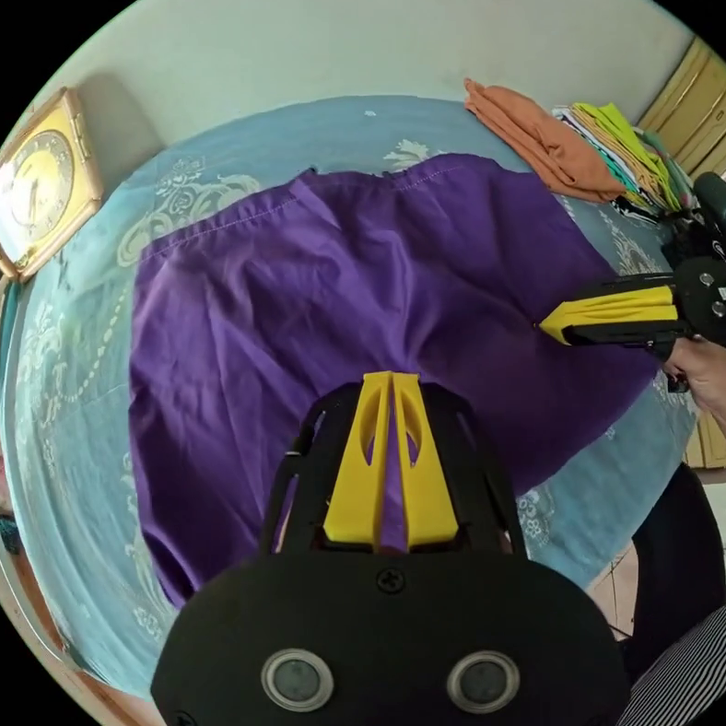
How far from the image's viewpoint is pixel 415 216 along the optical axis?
0.288 m

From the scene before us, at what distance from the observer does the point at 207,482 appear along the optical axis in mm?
206

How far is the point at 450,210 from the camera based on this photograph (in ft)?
0.988

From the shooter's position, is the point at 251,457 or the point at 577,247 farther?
the point at 577,247

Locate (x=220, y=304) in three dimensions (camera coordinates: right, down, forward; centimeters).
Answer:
(-14.9, -6.2, 24.7)

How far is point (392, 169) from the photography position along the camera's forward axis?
360 mm

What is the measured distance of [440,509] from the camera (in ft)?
0.205

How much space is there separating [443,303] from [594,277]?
28.8cm

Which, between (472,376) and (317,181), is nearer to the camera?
(472,376)

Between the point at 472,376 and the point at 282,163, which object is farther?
the point at 282,163

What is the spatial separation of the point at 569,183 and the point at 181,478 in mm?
785

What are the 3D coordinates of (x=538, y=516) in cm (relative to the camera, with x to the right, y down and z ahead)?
(18.7, 16.4, 20.4)

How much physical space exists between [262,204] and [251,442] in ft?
0.951

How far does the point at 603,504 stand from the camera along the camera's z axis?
20.2 centimetres

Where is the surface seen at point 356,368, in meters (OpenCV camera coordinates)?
(-0.007, 0.005, 0.235)

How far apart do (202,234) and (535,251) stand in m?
0.445

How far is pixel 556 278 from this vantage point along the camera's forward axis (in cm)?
28.5

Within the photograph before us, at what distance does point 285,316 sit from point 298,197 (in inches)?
6.78

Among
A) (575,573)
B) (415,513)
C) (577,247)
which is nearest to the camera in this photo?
(415,513)

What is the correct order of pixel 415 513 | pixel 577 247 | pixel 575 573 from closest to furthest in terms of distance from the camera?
pixel 415 513 < pixel 575 573 < pixel 577 247

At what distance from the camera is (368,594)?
0.132 ft

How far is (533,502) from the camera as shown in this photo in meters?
0.210

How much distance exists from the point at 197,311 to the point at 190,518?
0.207 meters
